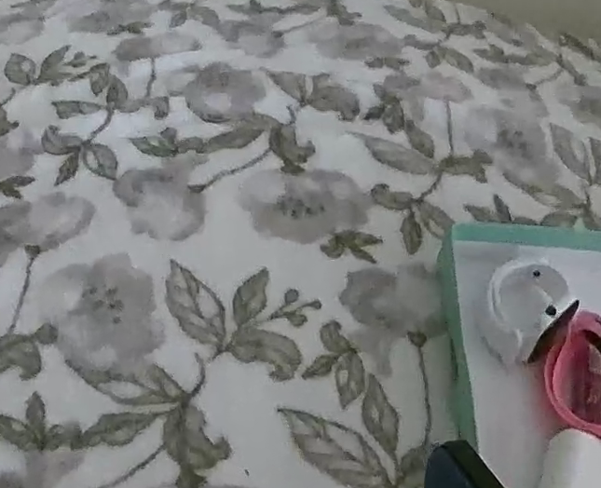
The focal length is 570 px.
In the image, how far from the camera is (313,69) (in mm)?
414

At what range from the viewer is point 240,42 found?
1.421 ft

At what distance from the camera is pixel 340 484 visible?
0.237m

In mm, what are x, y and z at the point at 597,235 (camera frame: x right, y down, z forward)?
(175, -8, 304)

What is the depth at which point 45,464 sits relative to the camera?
225 millimetres

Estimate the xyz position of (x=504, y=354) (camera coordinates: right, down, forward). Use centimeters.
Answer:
(10.4, 5.3, 27.3)

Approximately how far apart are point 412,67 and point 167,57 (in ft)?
0.616

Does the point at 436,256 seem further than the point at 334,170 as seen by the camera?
No

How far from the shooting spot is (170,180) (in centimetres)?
33.6

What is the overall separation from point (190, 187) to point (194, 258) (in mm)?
51

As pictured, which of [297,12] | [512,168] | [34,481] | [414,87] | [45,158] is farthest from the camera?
[297,12]

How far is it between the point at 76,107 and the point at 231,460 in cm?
26.7

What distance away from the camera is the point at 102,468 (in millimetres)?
228

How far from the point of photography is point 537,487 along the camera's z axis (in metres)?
0.237

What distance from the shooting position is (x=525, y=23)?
0.503 metres

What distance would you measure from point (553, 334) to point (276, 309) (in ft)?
0.470

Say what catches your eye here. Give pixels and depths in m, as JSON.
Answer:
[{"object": "flowered bedspread", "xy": [52, 242], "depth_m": 0.300}]

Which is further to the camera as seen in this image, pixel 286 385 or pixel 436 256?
pixel 436 256
